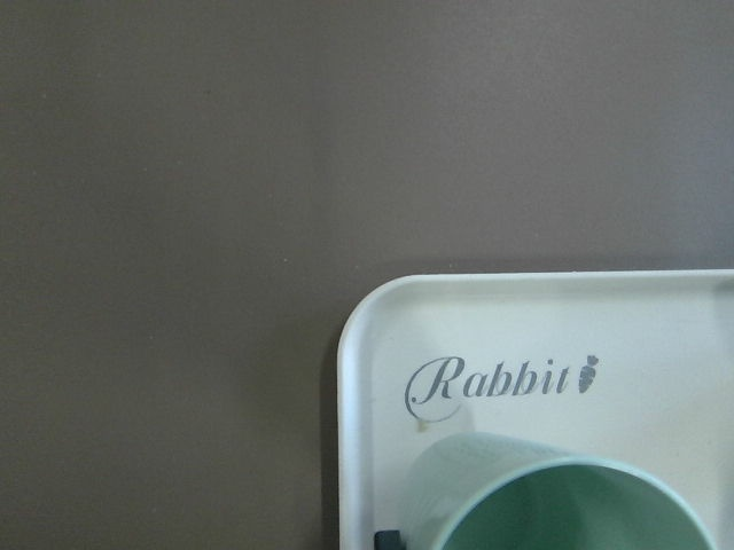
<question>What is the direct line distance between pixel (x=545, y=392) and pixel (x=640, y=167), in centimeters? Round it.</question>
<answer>11 cm</answer>
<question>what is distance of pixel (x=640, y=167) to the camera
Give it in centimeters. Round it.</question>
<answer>25 cm</answer>
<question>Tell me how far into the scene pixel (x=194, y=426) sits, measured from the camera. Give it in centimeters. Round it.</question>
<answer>22 cm</answer>
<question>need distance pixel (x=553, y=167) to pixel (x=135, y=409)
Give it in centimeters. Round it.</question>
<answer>21 cm</answer>
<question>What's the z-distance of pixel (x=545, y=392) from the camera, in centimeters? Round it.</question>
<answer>24 cm</answer>
